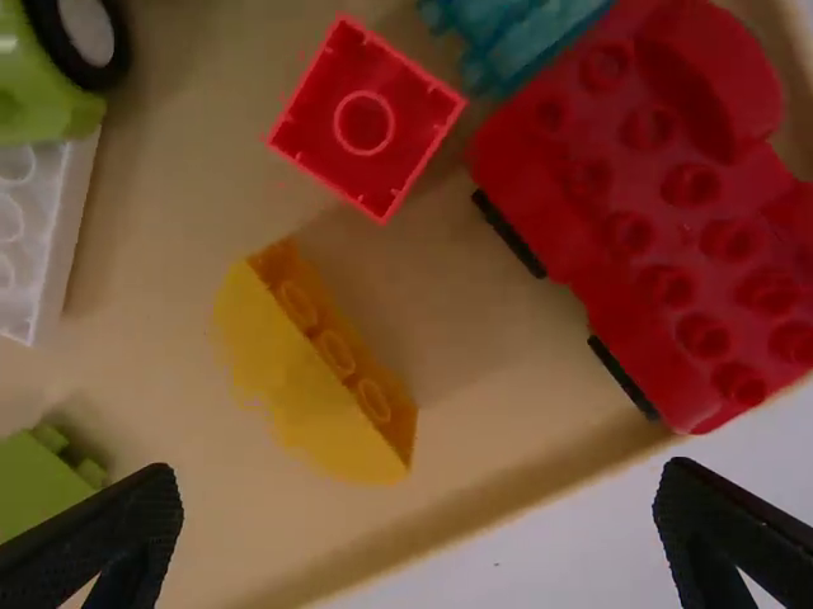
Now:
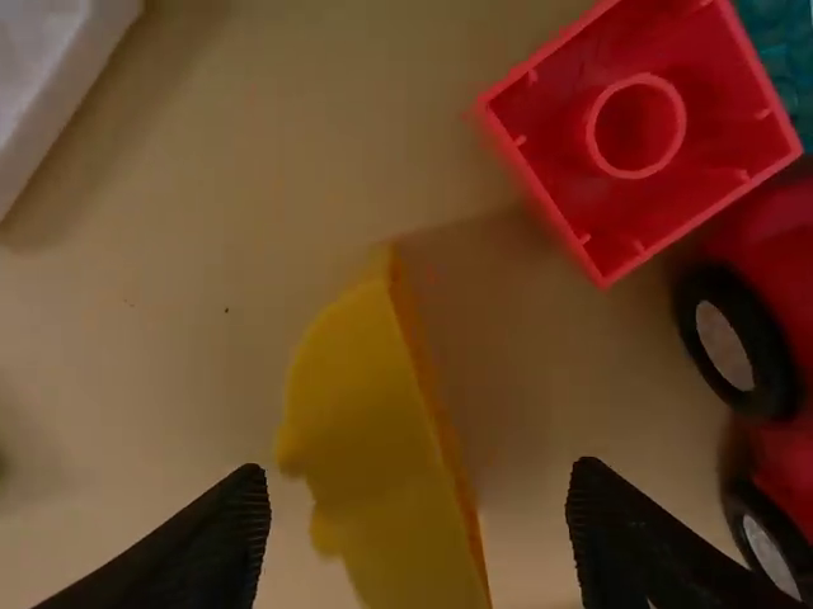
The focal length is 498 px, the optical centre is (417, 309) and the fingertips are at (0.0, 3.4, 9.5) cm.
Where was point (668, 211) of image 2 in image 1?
[410, 163]
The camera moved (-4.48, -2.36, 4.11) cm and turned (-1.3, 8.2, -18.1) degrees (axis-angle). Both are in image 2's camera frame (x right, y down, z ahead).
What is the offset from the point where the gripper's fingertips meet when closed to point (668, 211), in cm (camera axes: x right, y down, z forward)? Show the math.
Match in image 1: (410, 163)
Lens distortion: small
Without the rotation = (410, 163) rotated by (1.3, -8.2, 18.1) degrees = (387, 144)
Shift in x = 387 - 668 = -281 px
Pixels from centre = 387 - 417 = -30 px
Depth = (focal length × move right - pixels from centre × move ahead) / shift = (498 × (-4.48) - (-30) × 4.11) / (-281) = (-2231.04 - (-123.3)) / (-281) = -2107.74 / (-281) = 7.5 cm
Right of the camera = (x - centre x) × depth / focal length = (668 - 417) × 7.5 / 498 = 3.8 cm
Down from the camera = (y - centre y) × depth / focal length = (211 - 309) × 7.5 / 498 = -1.5 cm
From the fingertips = (right, down, depth) - fingertips = (3.8, -1.5, 7.5) - (0.0, 3.4, 9.5) = (3.8, -4.9, -2.0) cm
If I closed now, would that point be between the fingertips? no
